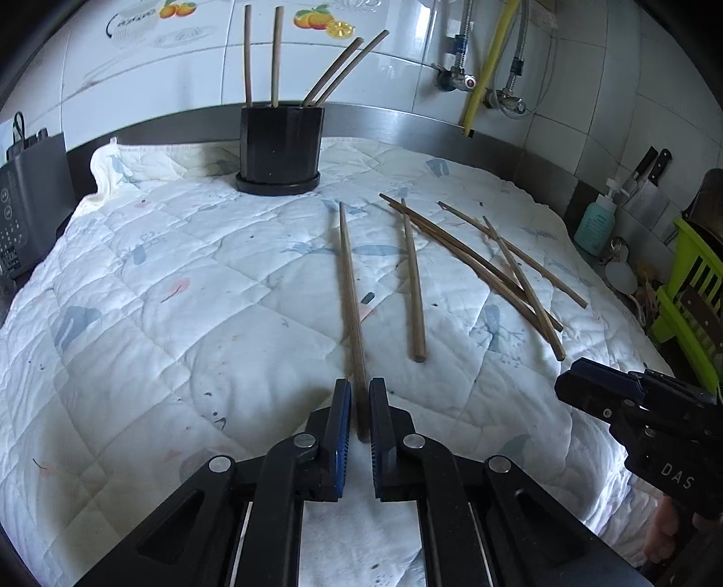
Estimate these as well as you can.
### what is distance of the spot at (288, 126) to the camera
Around 247 mm.

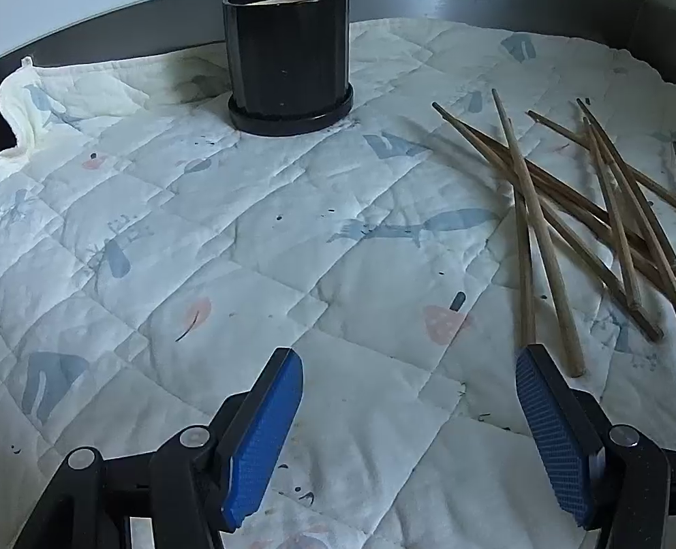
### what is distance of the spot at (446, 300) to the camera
Around 208 mm.

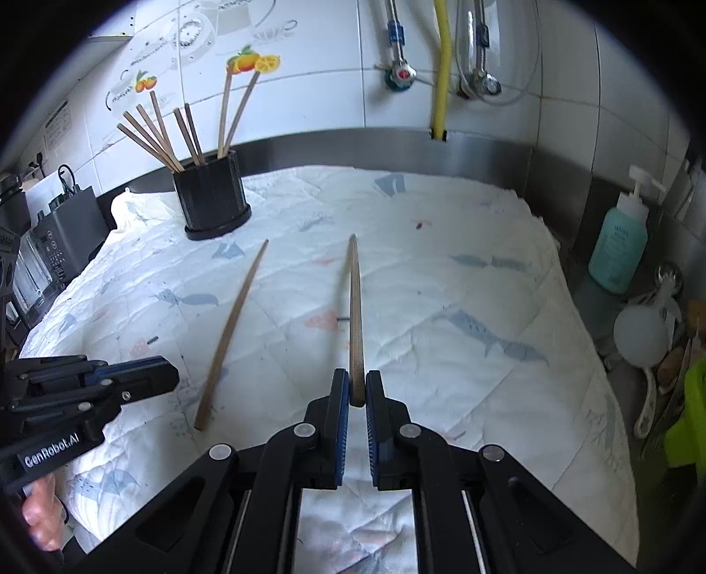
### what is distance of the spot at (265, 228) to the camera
Around 348 mm.

